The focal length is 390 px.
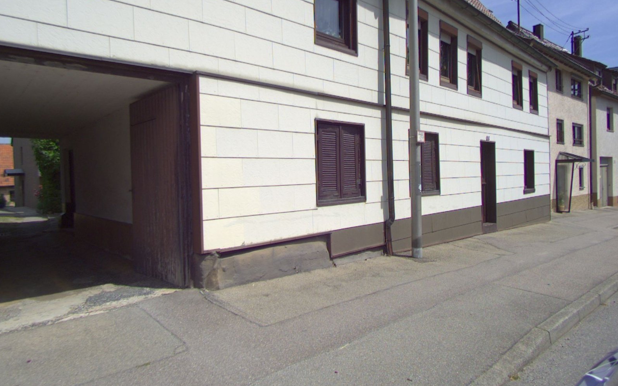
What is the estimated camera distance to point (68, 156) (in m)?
9.50

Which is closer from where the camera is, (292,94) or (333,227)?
(292,94)

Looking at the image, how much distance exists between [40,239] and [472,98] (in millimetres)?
10527

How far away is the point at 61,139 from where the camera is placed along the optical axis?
9.56 metres

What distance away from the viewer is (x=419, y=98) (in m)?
7.74

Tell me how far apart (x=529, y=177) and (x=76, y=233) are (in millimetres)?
13216

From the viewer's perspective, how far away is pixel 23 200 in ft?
86.5

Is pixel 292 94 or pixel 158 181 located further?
pixel 292 94

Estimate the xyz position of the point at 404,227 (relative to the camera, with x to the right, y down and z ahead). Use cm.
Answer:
(175, 62, 729)

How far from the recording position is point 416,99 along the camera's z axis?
262 inches

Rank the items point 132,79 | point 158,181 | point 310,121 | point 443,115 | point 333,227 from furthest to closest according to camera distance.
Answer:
point 443,115, point 333,227, point 310,121, point 158,181, point 132,79

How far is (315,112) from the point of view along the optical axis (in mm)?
5664

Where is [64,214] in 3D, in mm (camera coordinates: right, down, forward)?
(-6268, 539, 9591)

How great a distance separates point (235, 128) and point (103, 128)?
12.5 feet

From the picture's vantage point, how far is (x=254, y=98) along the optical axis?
488 centimetres

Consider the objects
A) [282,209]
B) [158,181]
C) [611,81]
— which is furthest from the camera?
[611,81]

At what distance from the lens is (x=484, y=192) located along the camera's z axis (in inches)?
411

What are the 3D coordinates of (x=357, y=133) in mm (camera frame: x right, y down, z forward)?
(799, -952, 6434)

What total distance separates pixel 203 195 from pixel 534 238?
27.2 ft

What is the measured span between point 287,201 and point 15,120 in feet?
18.1

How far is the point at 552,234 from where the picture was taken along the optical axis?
1027 centimetres

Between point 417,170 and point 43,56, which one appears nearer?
point 43,56

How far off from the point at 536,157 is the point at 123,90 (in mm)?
12462
